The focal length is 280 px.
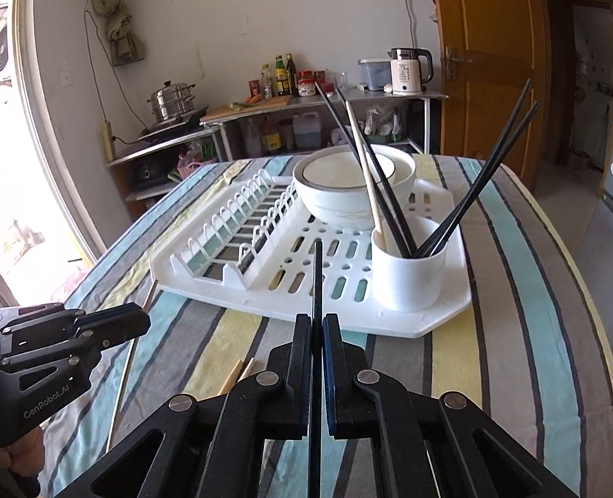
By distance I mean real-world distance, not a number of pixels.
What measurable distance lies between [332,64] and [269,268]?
5.067 feet

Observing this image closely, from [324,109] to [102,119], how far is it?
132.0 cm

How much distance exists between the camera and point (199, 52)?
132.1cm

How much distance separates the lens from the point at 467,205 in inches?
7.74

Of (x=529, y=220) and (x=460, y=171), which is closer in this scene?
(x=529, y=220)

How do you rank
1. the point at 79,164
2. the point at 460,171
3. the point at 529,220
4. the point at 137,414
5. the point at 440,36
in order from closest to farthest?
the point at 137,414 < the point at 529,220 < the point at 460,171 < the point at 440,36 < the point at 79,164

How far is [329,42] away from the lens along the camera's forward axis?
4.267ft

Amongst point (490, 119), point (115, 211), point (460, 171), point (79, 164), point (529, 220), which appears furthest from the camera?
point (115, 211)

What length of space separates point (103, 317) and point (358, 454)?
197 millimetres

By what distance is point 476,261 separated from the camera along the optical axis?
0.282 m

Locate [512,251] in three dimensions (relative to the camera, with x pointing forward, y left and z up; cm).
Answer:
(28.2, -25.8, -0.2)

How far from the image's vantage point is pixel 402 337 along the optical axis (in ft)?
0.747

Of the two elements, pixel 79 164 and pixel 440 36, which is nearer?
pixel 440 36

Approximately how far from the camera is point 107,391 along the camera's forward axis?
20.9 centimetres

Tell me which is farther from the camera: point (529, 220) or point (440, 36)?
point (440, 36)

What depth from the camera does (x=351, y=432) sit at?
6.4 centimetres

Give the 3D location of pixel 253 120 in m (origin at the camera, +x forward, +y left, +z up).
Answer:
(1.468, 0.304, 0.735)

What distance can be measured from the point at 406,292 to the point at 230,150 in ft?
4.305

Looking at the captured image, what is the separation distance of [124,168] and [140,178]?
0.427 feet

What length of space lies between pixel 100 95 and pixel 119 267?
4.787ft

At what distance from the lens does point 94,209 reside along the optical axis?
1187mm

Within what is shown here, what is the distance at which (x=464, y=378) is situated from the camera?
0.183 meters

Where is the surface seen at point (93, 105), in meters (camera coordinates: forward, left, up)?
(1.057, 1.188, 0.797)
